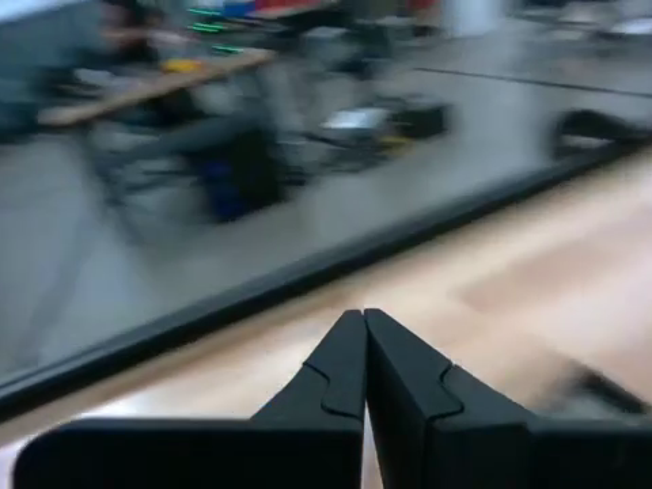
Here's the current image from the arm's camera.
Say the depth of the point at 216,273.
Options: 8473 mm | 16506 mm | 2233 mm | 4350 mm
2233 mm
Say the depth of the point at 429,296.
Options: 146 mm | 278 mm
278 mm
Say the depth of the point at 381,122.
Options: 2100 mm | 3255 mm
3255 mm
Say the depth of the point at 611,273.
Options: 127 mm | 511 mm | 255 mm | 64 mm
255 mm
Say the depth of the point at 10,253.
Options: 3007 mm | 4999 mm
3007 mm
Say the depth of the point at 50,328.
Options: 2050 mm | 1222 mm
2050 mm
